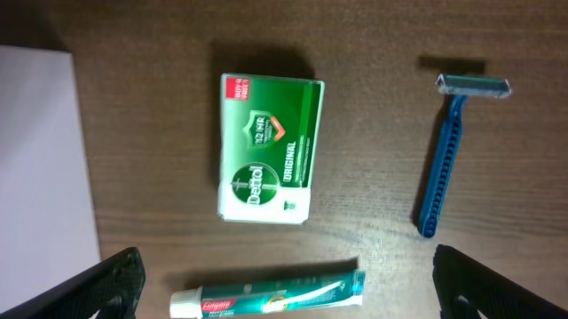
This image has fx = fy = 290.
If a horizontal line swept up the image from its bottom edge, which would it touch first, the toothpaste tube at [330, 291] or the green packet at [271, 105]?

the toothpaste tube

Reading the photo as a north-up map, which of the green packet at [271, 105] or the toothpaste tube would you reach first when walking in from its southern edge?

the toothpaste tube

